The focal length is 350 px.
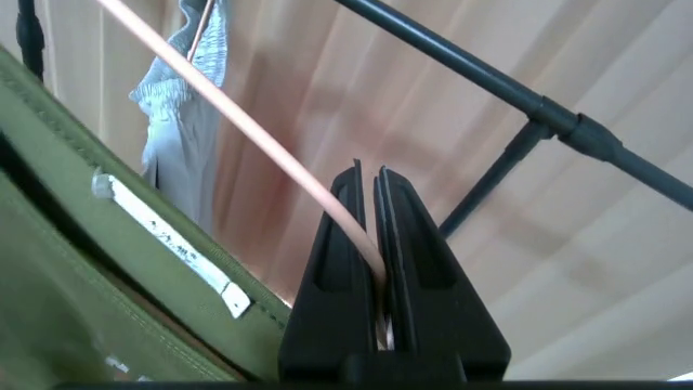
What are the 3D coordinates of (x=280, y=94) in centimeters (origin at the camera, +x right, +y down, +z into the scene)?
(-14.4, -22.8, 77.5)

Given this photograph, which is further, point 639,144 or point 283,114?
point 283,114

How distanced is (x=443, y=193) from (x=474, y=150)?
123 millimetres

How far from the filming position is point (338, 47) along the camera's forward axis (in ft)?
2.187

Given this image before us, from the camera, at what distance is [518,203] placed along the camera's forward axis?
0.726 metres

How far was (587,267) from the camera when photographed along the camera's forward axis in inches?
29.57

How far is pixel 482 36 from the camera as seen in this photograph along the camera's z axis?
57.3 cm

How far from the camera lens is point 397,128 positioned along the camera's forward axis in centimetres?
72.1

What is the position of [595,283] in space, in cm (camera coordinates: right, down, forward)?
(54.6, 18.7, 76.6)

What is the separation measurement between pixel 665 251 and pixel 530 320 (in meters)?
0.333

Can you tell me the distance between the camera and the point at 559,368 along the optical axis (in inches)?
37.25

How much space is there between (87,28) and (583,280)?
4.284 feet

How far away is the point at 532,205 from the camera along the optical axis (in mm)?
717

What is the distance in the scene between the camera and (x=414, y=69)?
0.641m

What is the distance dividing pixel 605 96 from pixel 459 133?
235 millimetres

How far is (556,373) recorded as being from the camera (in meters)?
0.955

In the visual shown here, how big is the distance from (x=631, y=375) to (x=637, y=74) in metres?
0.749

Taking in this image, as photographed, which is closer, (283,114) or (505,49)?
(505,49)

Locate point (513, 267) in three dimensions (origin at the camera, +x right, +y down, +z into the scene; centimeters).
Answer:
(39.1, 16.1, 81.8)

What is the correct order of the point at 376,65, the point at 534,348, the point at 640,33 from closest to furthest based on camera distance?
the point at 640,33 < the point at 376,65 < the point at 534,348

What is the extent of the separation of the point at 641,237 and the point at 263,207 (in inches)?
34.38

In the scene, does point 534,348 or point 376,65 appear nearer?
point 376,65

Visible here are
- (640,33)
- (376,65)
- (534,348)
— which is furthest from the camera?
(534,348)
